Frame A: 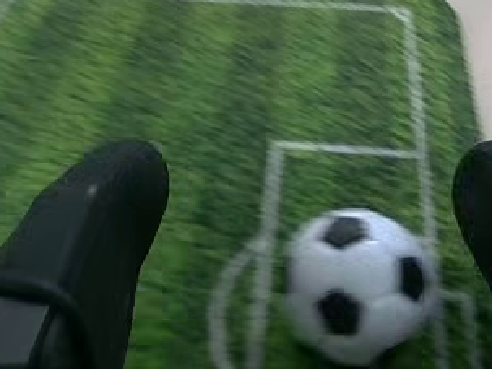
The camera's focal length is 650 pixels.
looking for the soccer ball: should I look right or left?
right
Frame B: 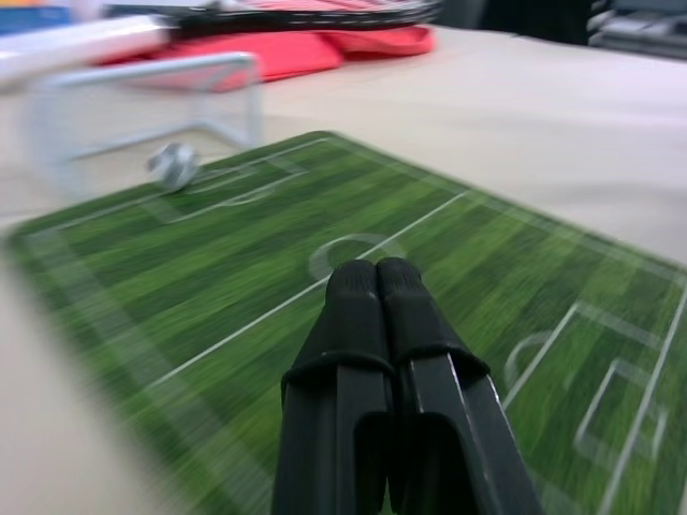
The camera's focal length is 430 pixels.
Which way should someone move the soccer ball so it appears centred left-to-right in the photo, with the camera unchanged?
right
